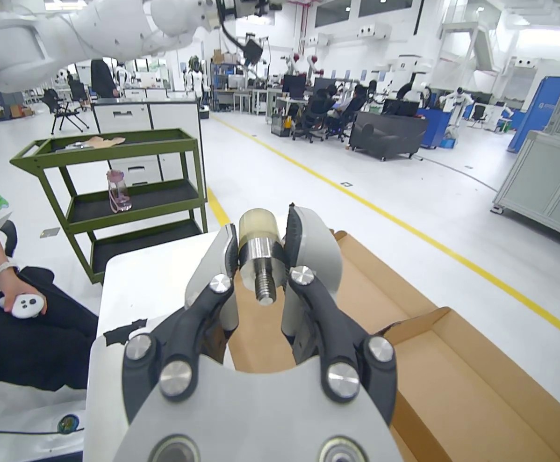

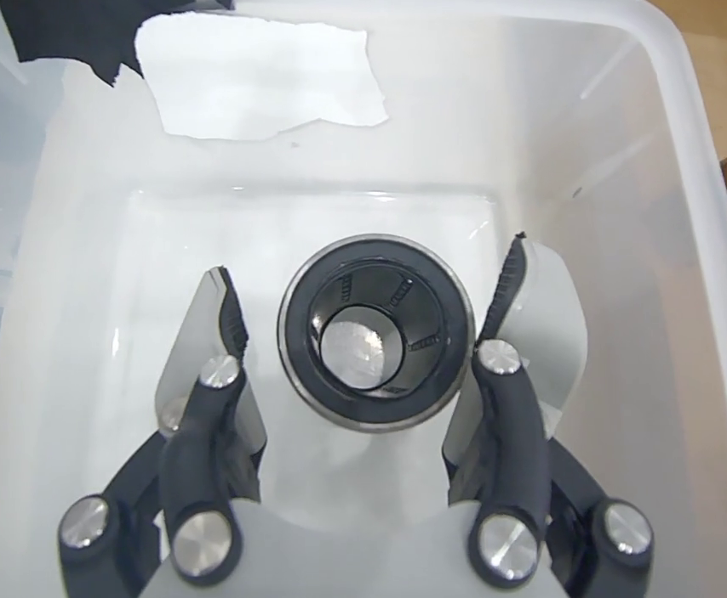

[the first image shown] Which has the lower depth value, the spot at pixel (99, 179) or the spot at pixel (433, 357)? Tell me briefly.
The spot at pixel (433, 357).
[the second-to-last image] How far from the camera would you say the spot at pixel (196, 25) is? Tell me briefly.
1.4 feet, roughly.
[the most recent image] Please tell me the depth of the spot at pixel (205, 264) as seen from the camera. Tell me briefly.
Maybe 0.6 feet.
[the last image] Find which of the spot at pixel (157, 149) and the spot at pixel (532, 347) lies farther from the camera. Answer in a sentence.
The spot at pixel (157, 149), it's more distant.
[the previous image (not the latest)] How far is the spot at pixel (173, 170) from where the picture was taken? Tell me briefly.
Somewhere near 5.9 feet.
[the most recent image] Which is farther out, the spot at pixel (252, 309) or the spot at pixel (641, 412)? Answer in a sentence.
It's the spot at pixel (252, 309).
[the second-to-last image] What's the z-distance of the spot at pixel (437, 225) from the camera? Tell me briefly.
Looks like 6.3 feet.
